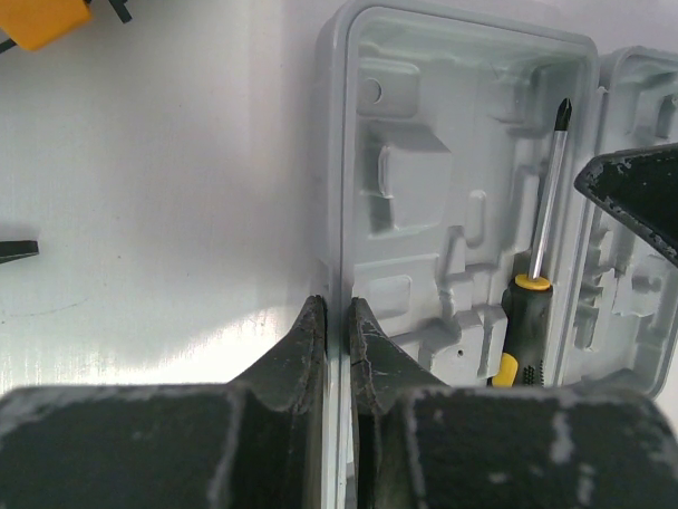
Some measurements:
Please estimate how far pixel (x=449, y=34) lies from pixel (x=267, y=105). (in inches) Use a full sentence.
The Euclidean distance from pixel (x=449, y=34) to pixel (x=267, y=105) measures 2.5 inches.
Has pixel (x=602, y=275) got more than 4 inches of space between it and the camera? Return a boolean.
True
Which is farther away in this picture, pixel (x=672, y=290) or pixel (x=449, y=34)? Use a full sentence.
For pixel (x=672, y=290) versus pixel (x=449, y=34), the deeper object is pixel (x=672, y=290).
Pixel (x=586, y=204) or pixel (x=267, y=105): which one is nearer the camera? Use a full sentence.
Of pixel (x=586, y=204) and pixel (x=267, y=105), the lower depth value goes to pixel (x=267, y=105).
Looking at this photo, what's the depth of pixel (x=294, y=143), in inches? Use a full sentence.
From the lens, pixel (x=294, y=143) is about 5.6 inches away.
